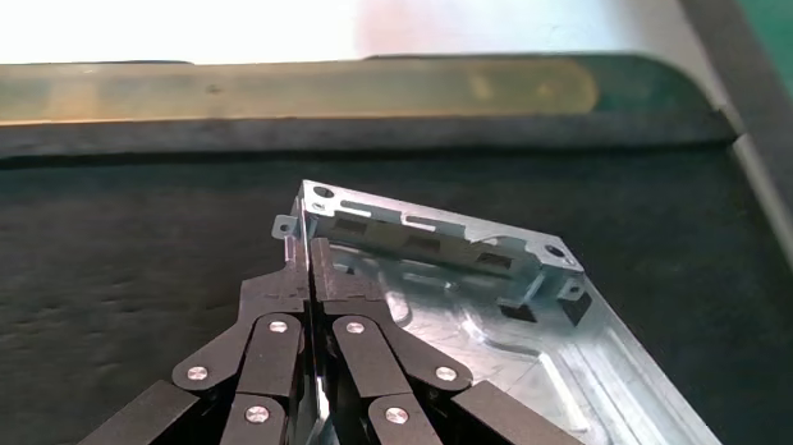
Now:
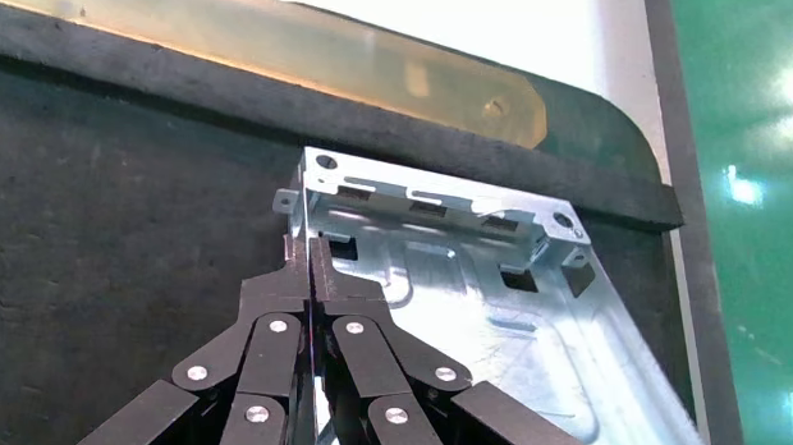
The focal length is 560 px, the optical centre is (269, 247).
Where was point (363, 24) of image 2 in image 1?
[427, 57]
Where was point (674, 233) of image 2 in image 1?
[738, 144]
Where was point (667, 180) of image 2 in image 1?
[719, 104]
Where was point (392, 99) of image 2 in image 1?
[465, 106]
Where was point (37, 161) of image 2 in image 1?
[238, 215]
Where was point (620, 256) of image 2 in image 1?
[692, 175]
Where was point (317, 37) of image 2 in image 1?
[397, 77]
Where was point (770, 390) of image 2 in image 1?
out of view
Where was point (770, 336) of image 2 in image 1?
out of view
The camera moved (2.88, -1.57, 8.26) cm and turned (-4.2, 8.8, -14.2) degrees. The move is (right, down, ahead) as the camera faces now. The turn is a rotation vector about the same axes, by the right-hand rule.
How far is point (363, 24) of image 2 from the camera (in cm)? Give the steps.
Same point in image 1: (427, 57)
Lens distortion: small
Corrected for the turn = (427, 57) rotated by (4.2, -8.8, 14.2) degrees = (387, 52)
Disparity in y = 52 − 24 = 28 px
Pixels from centre = 52 − 247 = -195 px
Depth = (focal length × move down − pixels from centre × move ahead) ÷ disparity = (560 × (-1.57) − (-195) × 8.26) ÷ 28 = (-879.2 − (-1610.7)) ÷ 28 = 731.5 ÷ 28 = 26.1 cm
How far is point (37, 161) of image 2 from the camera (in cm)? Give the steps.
Same point in image 1: (238, 215)
Lens distortion: small
Corrected for the turn = (238, 215) rotated by (4.2, -8.8, 14.2) degrees = (165, 155)
Disparity in x = 165 − 37 = 128 px
Pixels from centre = 165 − 269 = -104 px
Depth = (focal length × move right − pixels from centre × move ahead) ÷ disparity = (560 × 2.88 − (-104) × 8.26) ÷ 128 = (1612.8 − (-859.04)) ÷ 128 = 2471.84 ÷ 128 = 19.3 cm
